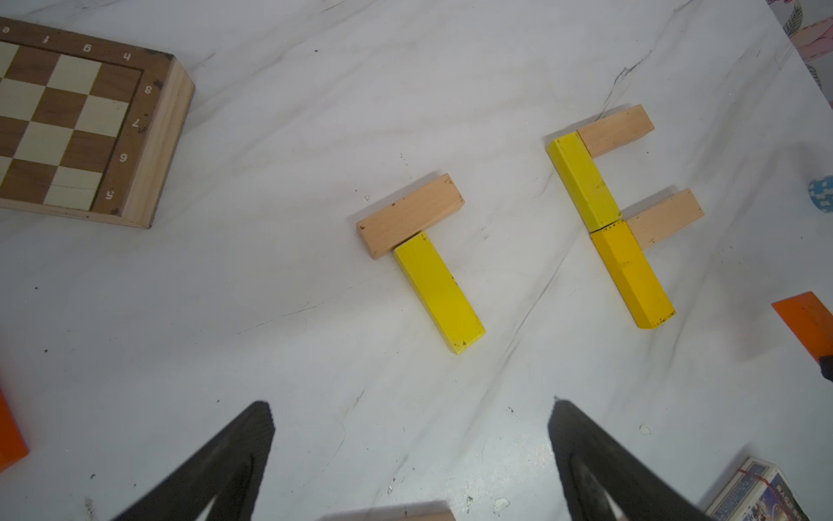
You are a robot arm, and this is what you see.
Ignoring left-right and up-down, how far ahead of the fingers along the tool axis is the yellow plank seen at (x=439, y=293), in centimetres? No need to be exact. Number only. 13
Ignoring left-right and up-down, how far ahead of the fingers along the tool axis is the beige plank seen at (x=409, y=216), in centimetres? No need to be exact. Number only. 16
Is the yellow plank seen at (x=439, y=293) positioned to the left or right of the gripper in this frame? right
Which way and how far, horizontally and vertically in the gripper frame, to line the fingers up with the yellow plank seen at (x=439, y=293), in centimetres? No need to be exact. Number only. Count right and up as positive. (2, -4)
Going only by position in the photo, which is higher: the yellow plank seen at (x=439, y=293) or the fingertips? the yellow plank seen at (x=439, y=293)
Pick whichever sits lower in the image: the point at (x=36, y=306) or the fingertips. the fingertips
